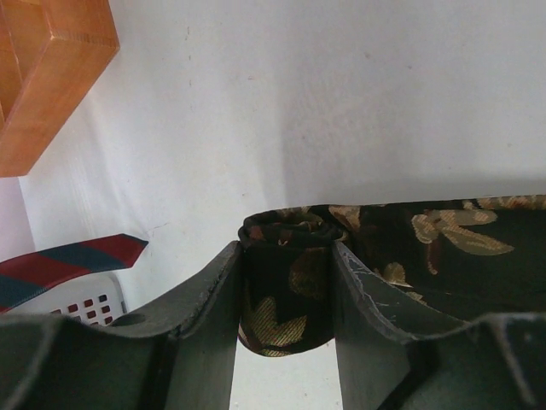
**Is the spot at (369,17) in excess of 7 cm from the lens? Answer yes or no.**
yes

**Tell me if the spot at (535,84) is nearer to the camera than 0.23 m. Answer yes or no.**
yes

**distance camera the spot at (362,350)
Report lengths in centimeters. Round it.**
8 cm

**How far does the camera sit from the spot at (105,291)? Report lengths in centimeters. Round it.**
35 cm

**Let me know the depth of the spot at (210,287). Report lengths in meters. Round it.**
0.10 m

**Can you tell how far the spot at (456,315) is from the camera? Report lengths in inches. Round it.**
5 in

